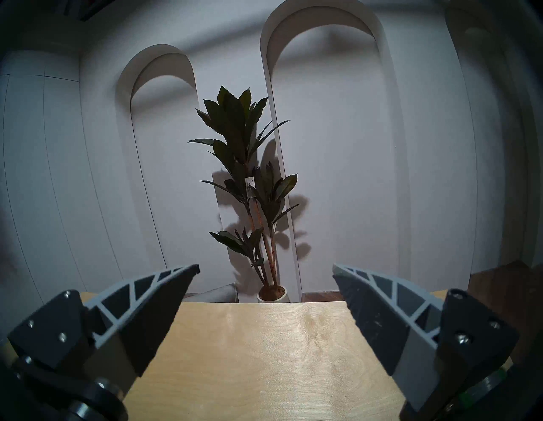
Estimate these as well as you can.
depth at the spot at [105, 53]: 142.2 cm.
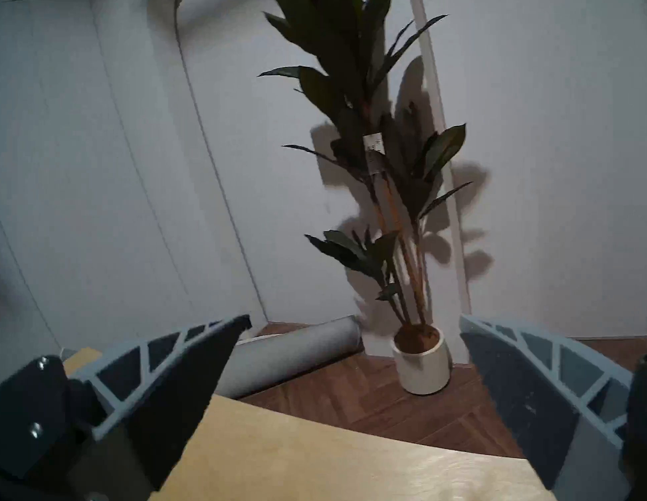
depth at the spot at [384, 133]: 102.5 cm.
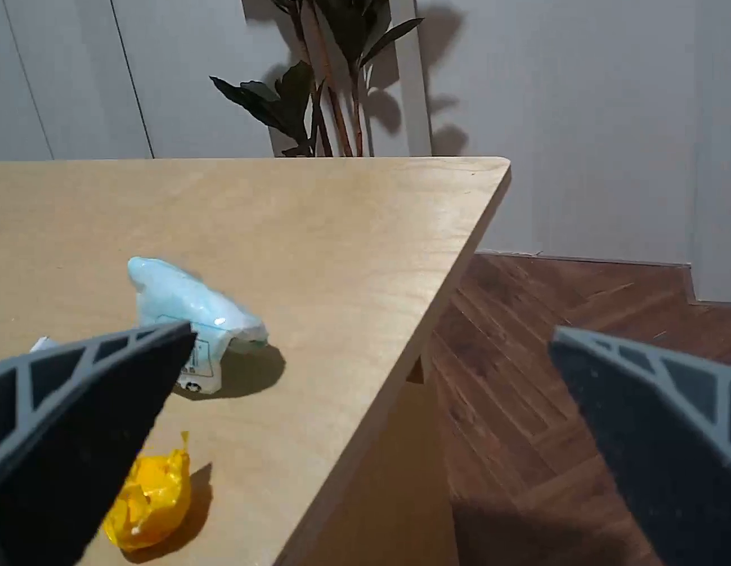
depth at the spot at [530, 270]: 172.5 cm.
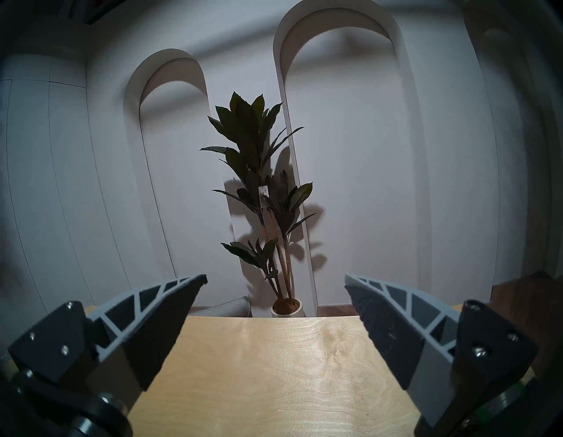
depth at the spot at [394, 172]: 138.7 cm.
